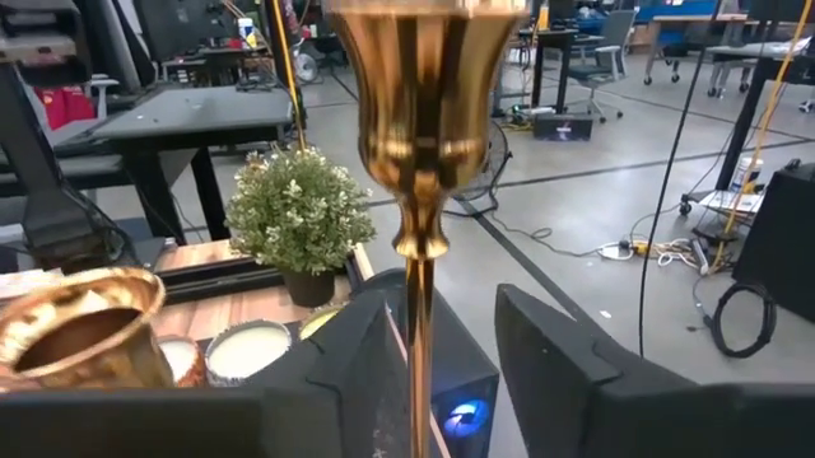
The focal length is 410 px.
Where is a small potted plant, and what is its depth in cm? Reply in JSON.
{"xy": [298, 220], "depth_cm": 47.4}
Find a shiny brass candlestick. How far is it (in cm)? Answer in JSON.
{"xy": [425, 45], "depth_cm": 6.4}
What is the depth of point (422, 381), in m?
0.100
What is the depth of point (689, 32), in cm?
567.3
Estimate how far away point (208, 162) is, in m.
1.520
